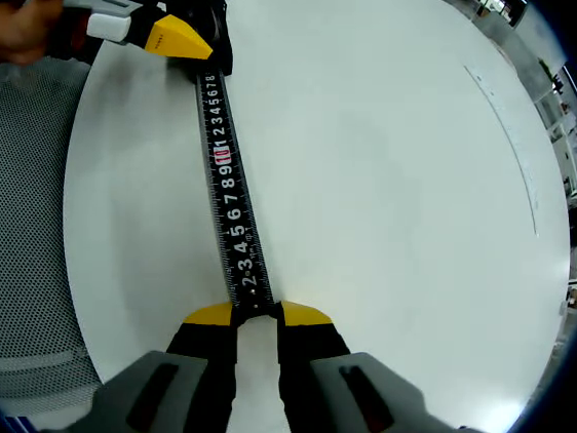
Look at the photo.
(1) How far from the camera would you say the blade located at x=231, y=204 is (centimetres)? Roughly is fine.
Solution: 13cm
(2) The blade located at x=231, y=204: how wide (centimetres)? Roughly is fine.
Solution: 2cm
